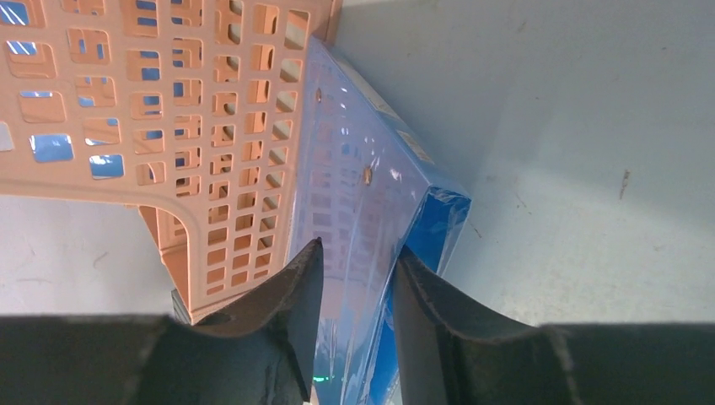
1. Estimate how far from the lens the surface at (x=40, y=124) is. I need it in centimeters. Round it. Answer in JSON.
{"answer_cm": 16}
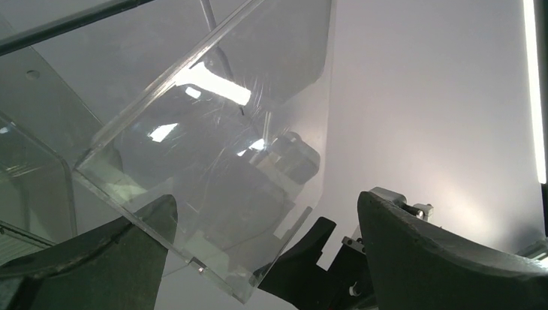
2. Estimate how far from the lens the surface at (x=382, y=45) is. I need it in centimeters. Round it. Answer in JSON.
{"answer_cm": 50}
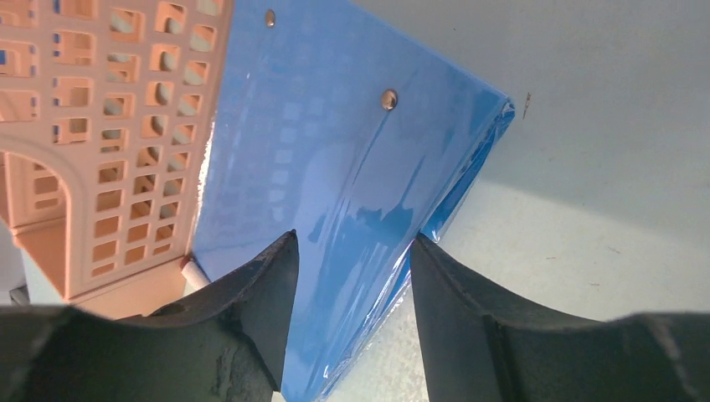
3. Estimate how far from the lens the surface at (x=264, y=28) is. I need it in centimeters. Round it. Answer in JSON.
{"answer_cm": 21}
